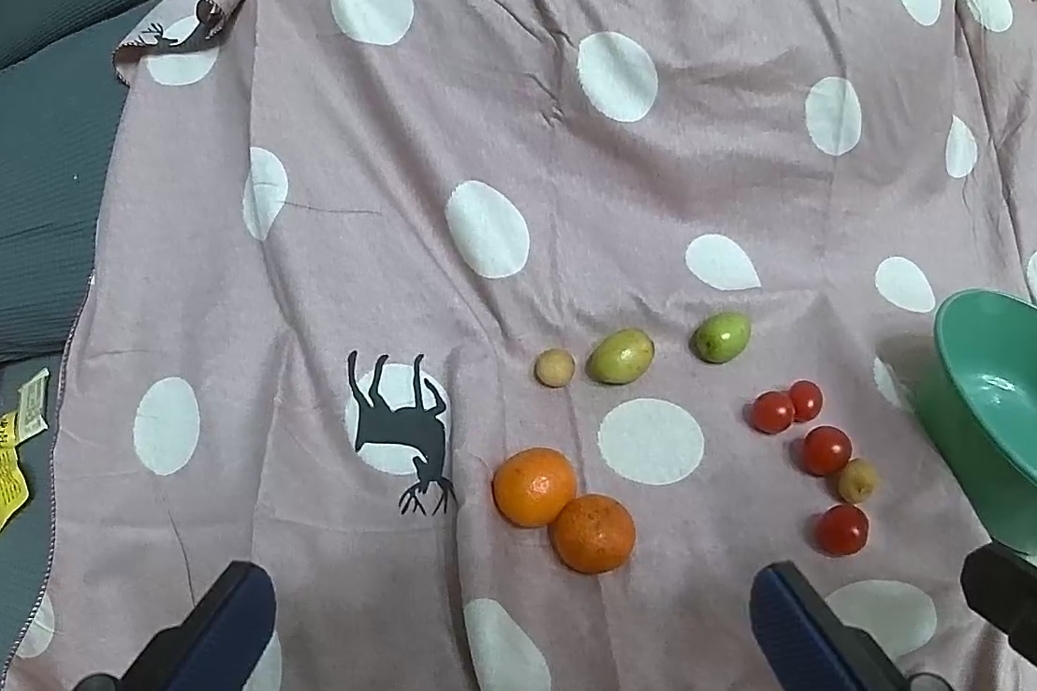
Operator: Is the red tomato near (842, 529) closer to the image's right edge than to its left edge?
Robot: yes
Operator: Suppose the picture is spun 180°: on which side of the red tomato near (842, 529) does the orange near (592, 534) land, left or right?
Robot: right
